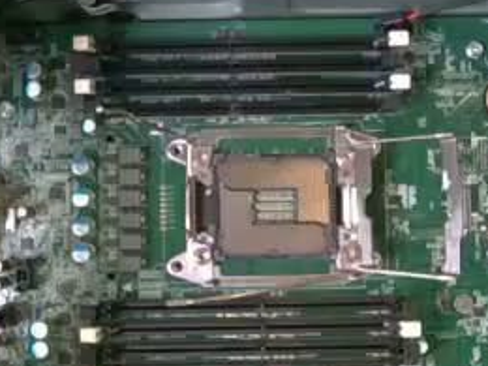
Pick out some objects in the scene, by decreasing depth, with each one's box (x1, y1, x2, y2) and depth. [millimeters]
- black RAM slot: [109, 73, 392, 101]; 360 mm
- black RAM slot: [105, 90, 396, 116]; 360 mm
- black RAM slot: [105, 66, 390, 94]; 360 mm
- black RAM slot: [99, 47, 411, 75]; 359 mm
- black RAM slot: [103, 38, 404, 66]; 359 mm
- metal CPU socket: [167, 126, 379, 287]; 357 mm
- black RAM slot: [109, 327, 396, 351]; 355 mm
- black RAM slot: [99, 302, 398, 328]; 355 mm
- black RAM slot: [101, 291, 402, 315]; 354 mm

